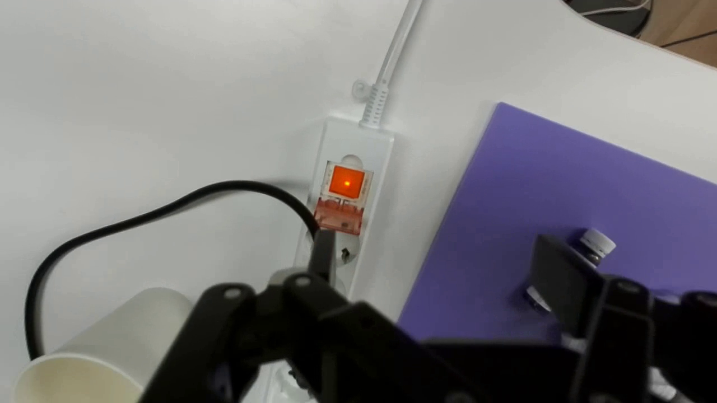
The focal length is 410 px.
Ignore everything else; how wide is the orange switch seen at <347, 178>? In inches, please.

~0.9 inches

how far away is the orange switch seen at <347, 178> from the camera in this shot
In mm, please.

~290 millimeters

